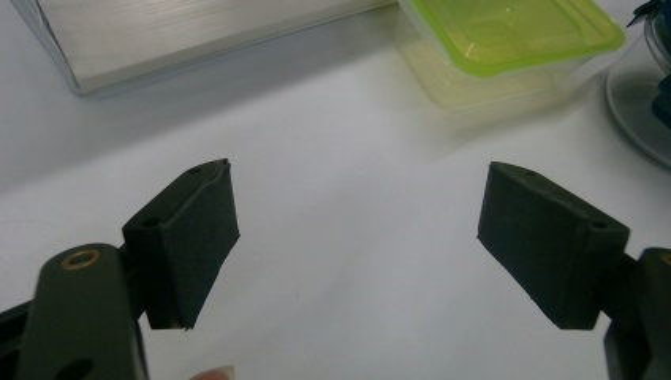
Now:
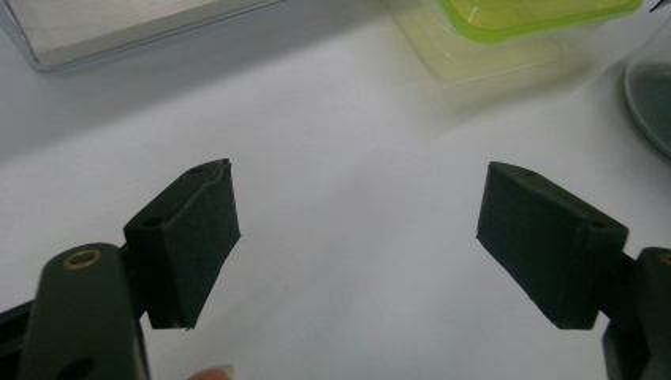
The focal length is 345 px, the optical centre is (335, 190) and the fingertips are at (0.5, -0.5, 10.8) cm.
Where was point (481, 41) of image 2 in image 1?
[477, 75]
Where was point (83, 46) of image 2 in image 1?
[118, 73]
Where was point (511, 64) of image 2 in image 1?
[508, 92]
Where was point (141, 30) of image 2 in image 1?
[170, 59]
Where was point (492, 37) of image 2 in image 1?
[488, 71]
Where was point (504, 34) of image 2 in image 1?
[498, 68]
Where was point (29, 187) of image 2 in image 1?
[66, 200]
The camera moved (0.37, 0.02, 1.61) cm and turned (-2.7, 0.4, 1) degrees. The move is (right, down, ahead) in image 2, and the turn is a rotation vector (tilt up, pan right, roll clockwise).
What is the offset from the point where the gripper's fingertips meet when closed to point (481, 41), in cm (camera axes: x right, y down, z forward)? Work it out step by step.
Same point in image 1: (477, 75)
Lens distortion: small
Without the rotation = (477, 75) rotated by (2.7, -0.4, -1) degrees = (474, 54)
Disparity in y = 54 - 41 = 13 px
Pixels from centre = 54 - 190 = -136 px
Depth = (focal length * move down - pixels from centre * move ahead) / disparity = (345 * 0.02 - (-136) * 1.61) / 13 = (6.9 - (-218.96)) / 13 = 225.86 / 13 = 17.4 cm
Right of the camera = (x - centre x) * depth / focal length = (481 - 335) * 17.4 / 345 = 7.4 cm
Down from the camera = (y - centre y) * depth / focal length = (41 - 190) * 17.4 / 345 = -7.5 cm
Offset = (right, down, depth) - fingertips = (7.4, -7.5, 17.4) - (0.5, -0.5, 10.8) = (6.9, -7.0, 6.6) cm
Would the fingertips close on that exact spot? no
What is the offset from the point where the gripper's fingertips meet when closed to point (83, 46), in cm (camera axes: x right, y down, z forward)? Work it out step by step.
Same point in image 1: (118, 73)
Lens distortion: small
Without the rotation = (118, 73) rotated by (2.7, -0.4, -1) degrees = (109, 58)
Disparity in x = 109 - 83 = 26 px
Pixels from centre = 109 - 335 = -226 px
Depth = (focal length * move right - pixels from centre * move ahead) / disparity = (345 * 0.37 - (-226) * 1.61) / 26 = (127.65 - (-363.86)) / 26 = 491.51 / 26 = 18.9 cm
Right of the camera ≈ -14.0 cm
Down from the camera ≈ -8.0 cm
Offset = (right, down, depth) - fingertips = (-14.0, -8.0, 18.9) - (0.5, -0.5, 10.8) = (-14.5, -7.5, 8.1) cm
Would the fingertips close on that exact spot? no
